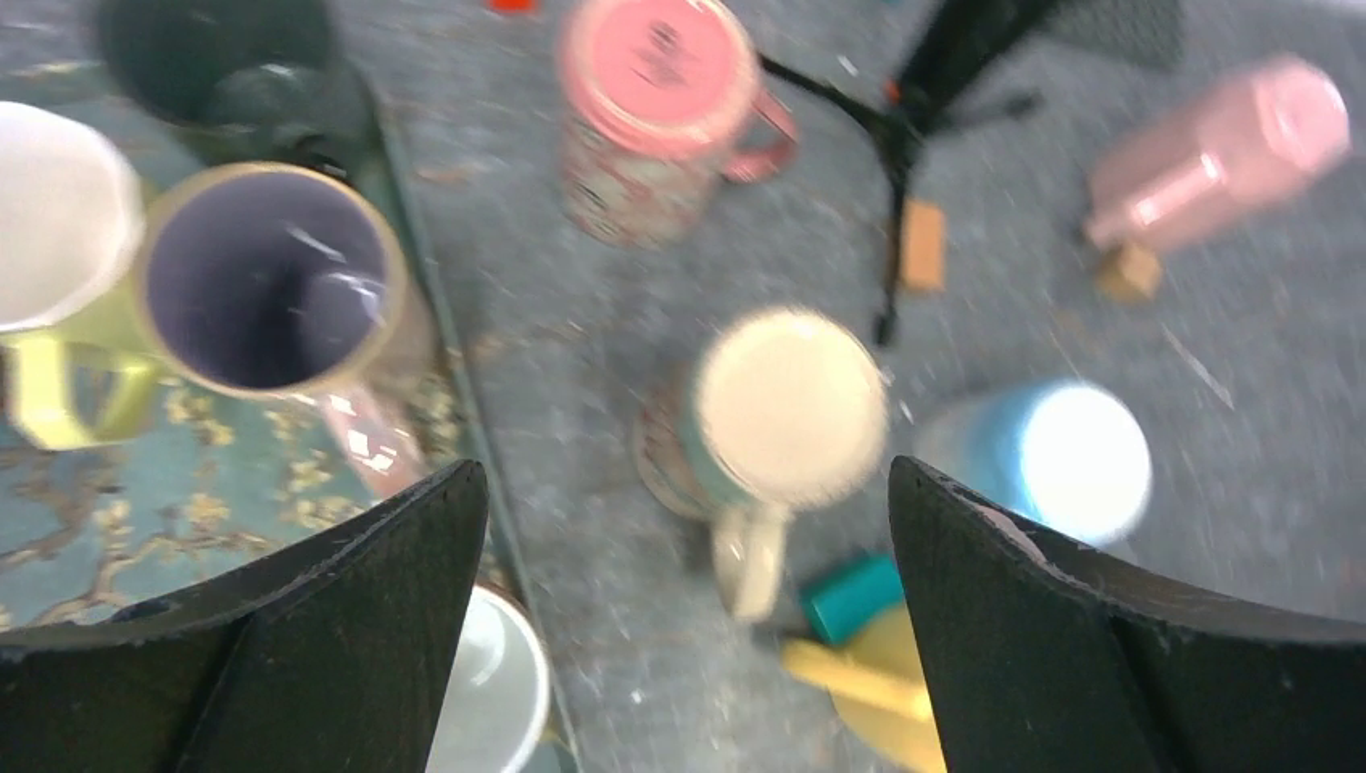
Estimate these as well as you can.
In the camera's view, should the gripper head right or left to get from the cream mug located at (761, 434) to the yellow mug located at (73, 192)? left
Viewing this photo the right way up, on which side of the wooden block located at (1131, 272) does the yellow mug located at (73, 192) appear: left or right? left
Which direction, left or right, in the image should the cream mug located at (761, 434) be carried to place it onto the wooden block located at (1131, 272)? right
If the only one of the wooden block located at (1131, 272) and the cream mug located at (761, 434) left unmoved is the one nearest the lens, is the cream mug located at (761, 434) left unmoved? yes
